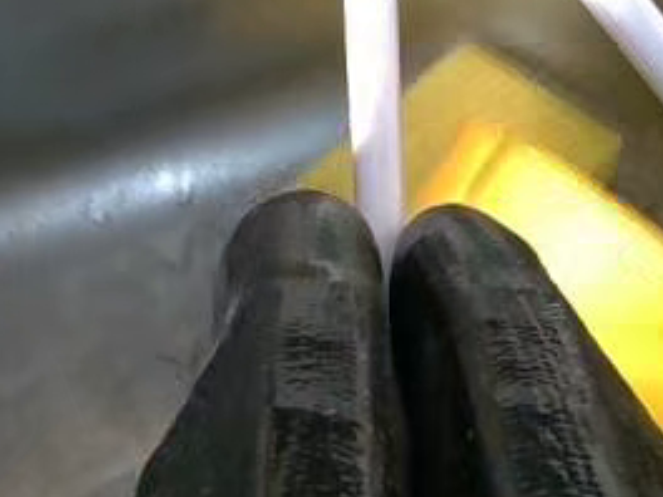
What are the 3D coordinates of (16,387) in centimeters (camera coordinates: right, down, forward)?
(-10.1, 4.4, 32.4)

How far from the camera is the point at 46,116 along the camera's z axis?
0.327m

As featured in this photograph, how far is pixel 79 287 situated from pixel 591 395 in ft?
0.960

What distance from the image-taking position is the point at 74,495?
0.303 meters

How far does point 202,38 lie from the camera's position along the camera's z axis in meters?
0.320

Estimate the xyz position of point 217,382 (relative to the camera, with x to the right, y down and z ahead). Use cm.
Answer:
(-0.8, 0.9, 7.0)

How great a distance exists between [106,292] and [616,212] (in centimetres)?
20.1

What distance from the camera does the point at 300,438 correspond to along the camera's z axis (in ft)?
0.203

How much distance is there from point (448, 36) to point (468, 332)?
280 millimetres

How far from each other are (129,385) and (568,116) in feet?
0.539

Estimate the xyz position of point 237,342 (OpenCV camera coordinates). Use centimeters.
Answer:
(-0.7, 0.6, 7.1)

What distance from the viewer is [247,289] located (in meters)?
0.078

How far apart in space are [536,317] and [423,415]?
11 millimetres

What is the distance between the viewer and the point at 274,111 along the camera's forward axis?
1.138 ft

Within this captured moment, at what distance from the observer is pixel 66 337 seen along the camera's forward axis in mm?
334

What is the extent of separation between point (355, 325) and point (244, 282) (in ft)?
0.041

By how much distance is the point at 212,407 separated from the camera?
0.068m

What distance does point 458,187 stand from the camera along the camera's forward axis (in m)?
0.217
